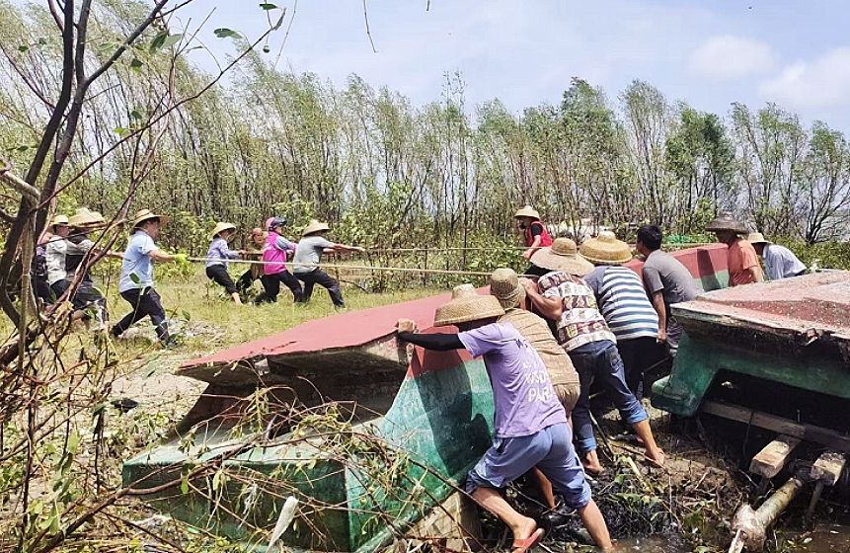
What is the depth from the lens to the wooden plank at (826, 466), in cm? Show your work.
Edges: (836, 452), (825, 485)
Physical span parallel to the image plane ~ 19.6 cm
Span in pixels = sqrt((836 - 825)**2 + (485 - 452)**2) = 35 px
Focal length ~ 720 px
Depth = focal length * physical span / span in pixels = 720 * 19.6 / 35 = 403.2 cm
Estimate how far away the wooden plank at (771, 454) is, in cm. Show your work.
Edges: (791, 437), (757, 475)
Physical span parallel to the image plane ~ 29.5 cm
Span in pixels = sqrt((791 - 757)**2 + (475 - 437)**2) = 51 px
Depth = focal length * physical span / span in pixels = 720 * 29.5 / 51 = 416.5 cm
